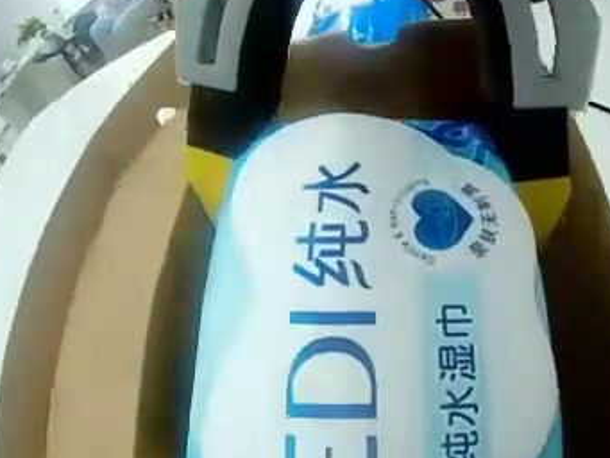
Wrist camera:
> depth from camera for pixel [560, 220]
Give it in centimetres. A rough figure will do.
11 centimetres.
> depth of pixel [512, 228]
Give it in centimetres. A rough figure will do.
9 centimetres.
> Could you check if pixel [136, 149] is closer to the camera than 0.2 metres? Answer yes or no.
No.
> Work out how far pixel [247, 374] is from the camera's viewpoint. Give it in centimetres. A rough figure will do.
8 centimetres.
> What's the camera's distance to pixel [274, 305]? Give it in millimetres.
83 millimetres.
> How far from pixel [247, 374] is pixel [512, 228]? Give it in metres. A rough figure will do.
0.07 metres.
